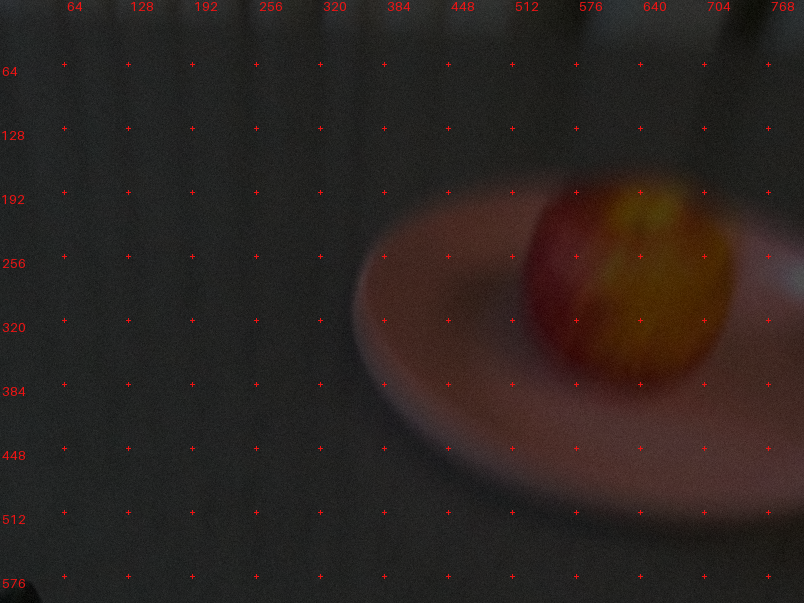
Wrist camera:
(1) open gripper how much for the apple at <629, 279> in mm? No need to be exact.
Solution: 67 millimetres
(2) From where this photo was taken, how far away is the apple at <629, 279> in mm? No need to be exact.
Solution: 285 millimetres
